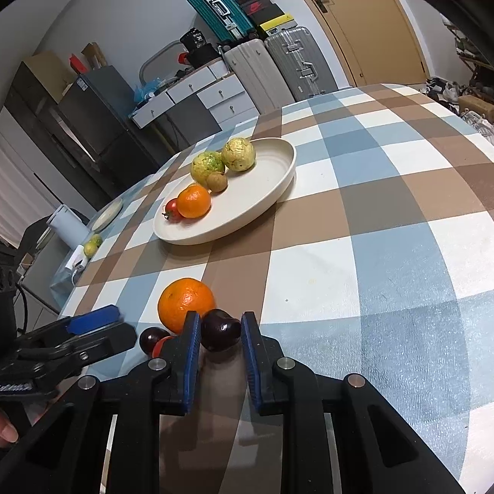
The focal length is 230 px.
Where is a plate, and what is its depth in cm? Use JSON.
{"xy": [251, 191], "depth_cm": 26.0}
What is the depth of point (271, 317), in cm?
15.0
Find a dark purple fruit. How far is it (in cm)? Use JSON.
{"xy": [220, 330], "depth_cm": 12.8}
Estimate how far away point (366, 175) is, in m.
0.181
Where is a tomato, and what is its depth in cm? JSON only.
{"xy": [171, 213], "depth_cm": 29.2}
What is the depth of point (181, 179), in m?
0.451
